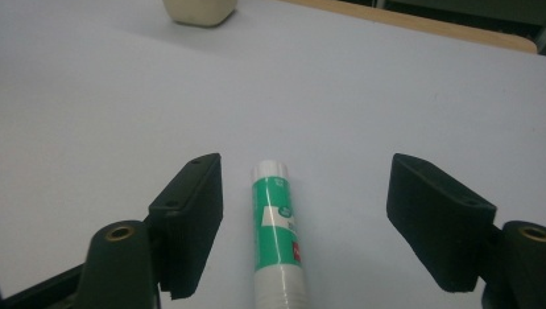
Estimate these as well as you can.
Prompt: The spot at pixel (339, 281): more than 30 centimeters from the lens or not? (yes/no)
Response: no

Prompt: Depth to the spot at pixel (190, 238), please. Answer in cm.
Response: 7.0 centimeters

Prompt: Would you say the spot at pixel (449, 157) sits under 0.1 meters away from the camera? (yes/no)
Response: no

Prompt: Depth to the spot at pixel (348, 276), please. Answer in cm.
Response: 16.2 centimeters

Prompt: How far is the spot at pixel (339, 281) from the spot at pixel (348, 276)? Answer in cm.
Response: 0.6 centimeters

